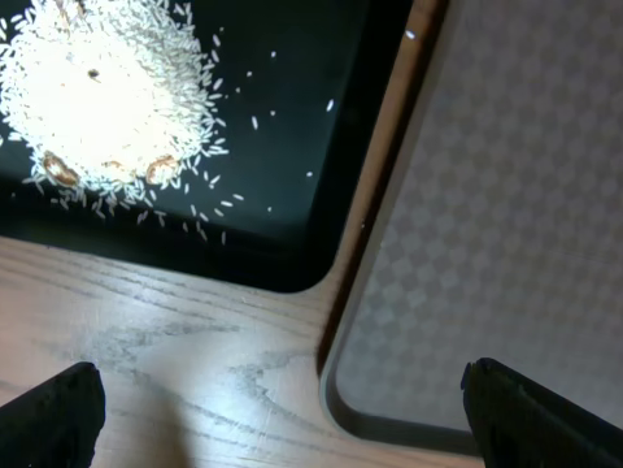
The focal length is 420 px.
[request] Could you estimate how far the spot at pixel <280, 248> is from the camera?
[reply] The depth is 10.3 inches.
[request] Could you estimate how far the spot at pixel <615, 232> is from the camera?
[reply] The depth is 12.2 inches.
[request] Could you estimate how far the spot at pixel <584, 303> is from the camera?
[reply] The depth is 12.6 inches.
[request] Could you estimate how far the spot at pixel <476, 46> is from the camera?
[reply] The depth is 10.0 inches.
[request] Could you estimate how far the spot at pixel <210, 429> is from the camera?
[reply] The depth is 11.3 inches.
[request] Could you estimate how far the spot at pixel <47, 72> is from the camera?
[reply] The depth is 8.2 inches.
